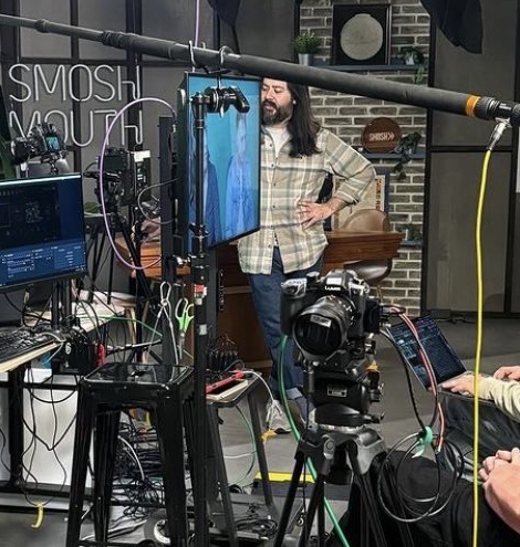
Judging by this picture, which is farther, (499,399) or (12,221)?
(12,221)

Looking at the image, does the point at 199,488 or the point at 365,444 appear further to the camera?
the point at 199,488

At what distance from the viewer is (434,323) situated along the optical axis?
3.37 meters

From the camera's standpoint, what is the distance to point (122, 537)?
163 inches

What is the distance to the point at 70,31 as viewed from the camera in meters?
2.59

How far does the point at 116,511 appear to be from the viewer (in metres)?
4.51

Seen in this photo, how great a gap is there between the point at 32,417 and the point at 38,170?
91 centimetres

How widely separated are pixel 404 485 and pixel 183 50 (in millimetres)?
1025

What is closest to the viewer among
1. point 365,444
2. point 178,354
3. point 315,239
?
point 365,444

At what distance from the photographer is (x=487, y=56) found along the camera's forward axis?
28.2ft

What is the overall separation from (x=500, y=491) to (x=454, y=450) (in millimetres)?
628

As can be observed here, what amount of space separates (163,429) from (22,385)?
4.58 feet

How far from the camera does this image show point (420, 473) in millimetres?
2704

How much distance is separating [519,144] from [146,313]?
204 inches

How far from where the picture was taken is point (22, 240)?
13.0ft

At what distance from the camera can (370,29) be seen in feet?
27.5

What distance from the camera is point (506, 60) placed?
862 cm

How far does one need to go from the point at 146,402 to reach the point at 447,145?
19.4 feet

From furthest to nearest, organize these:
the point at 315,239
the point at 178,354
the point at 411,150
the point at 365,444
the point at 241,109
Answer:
the point at 411,150 > the point at 315,239 > the point at 178,354 > the point at 241,109 > the point at 365,444

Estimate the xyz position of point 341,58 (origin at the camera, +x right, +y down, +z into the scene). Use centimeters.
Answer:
(52, -138, 842)

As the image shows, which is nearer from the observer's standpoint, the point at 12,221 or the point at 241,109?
the point at 241,109

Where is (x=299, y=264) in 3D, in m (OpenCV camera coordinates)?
(0.17, -0.04, 5.67)

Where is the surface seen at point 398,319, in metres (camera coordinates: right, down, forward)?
(0.22, 0.08, 2.06)
